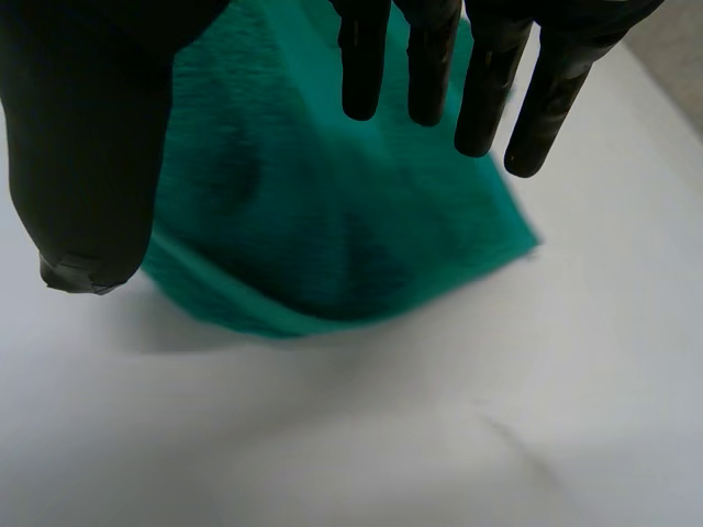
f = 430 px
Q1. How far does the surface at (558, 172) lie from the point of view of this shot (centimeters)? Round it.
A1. 30 cm

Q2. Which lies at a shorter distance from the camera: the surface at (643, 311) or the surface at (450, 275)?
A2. the surface at (450, 275)

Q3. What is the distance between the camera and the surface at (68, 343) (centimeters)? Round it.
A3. 12 cm

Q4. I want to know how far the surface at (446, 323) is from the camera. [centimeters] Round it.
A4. 18 cm

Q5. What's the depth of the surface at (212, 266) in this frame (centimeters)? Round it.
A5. 14 cm

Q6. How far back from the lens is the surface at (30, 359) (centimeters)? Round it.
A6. 11 cm

